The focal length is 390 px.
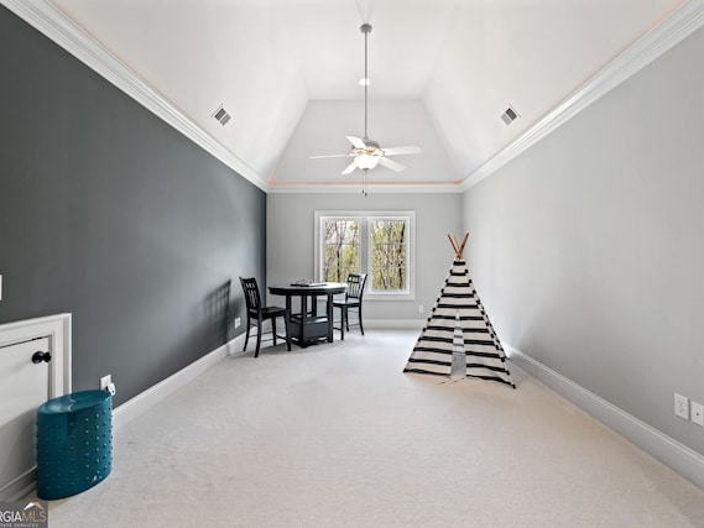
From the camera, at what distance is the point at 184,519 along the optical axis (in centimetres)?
173

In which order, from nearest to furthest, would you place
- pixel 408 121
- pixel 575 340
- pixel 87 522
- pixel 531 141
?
pixel 87 522 → pixel 575 340 → pixel 531 141 → pixel 408 121

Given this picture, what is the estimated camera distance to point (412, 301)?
6646 mm

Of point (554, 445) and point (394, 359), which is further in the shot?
point (394, 359)

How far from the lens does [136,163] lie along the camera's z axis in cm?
293

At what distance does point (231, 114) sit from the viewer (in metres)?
4.11

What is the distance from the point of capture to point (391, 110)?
570 centimetres

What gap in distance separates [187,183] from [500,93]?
319cm

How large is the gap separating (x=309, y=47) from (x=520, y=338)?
157 inches

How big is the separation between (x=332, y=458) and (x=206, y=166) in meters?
3.22

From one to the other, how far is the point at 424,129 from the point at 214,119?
3.24 metres

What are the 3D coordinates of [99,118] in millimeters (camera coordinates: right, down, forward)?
(-1609, -934, 2521)

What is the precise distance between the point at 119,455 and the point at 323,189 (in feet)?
16.4

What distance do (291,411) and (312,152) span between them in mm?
4343

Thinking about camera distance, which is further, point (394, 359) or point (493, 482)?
point (394, 359)

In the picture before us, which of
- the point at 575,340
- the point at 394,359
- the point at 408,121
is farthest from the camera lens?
the point at 408,121

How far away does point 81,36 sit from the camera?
226cm

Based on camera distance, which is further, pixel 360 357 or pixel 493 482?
pixel 360 357

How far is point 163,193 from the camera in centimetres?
330

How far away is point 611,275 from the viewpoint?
2617 millimetres

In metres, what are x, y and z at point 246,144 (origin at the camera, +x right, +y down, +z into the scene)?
(-1.30, -1.49, 4.84)

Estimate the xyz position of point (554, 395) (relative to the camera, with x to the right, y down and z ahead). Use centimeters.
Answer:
(176, 113, 327)

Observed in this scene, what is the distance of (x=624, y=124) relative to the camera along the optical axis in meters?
2.49
